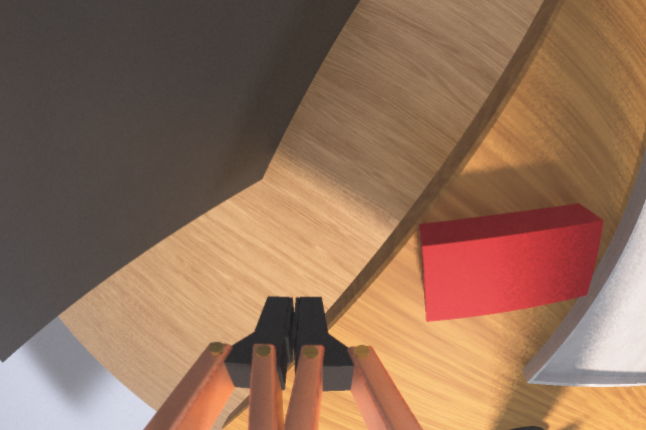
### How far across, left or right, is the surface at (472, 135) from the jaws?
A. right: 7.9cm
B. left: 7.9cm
A

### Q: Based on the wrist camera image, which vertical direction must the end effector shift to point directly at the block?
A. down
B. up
B

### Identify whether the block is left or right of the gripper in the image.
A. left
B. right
B

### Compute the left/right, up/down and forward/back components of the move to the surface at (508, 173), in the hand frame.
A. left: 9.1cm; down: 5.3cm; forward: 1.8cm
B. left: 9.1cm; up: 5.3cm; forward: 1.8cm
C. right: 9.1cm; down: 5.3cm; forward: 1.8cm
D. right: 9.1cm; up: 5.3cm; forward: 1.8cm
D

